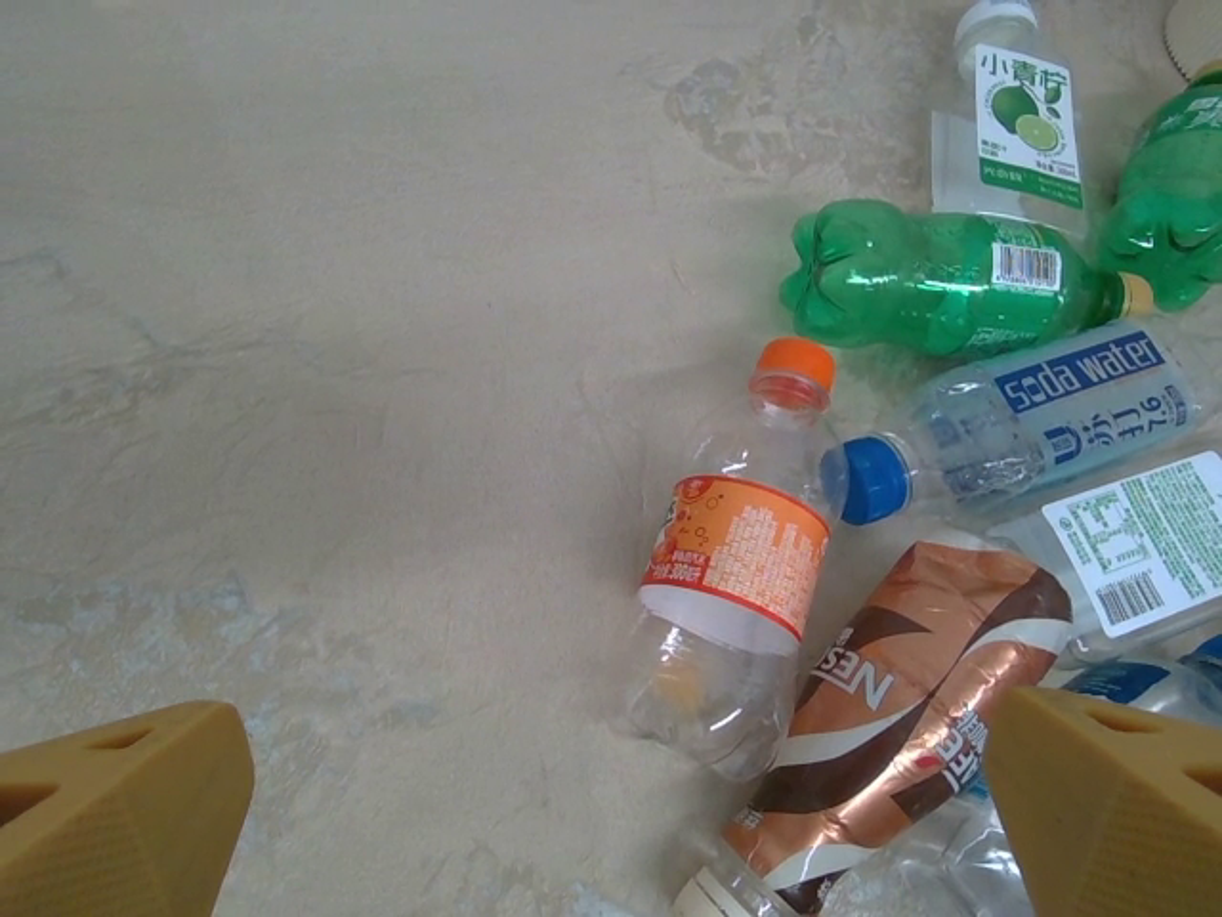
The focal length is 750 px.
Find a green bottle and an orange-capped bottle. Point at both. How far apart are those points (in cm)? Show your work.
Green bottle: at (936, 277), depth ≈ 29.7 cm
Orange-capped bottle: at (736, 554), depth ≈ 23.7 cm
Gap in the image plane ≈ 13.8 cm
Depth gap = 29.7 - 23.7 = 6.0 cm
Distance = √(gap in the image plane² + depth gap²) = √(13.8² + 6.0²) = 15.0 cm
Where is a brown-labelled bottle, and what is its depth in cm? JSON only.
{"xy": [917, 709], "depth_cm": 23.1}
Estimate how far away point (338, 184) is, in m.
0.332
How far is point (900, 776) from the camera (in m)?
0.228
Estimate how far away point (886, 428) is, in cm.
30.3
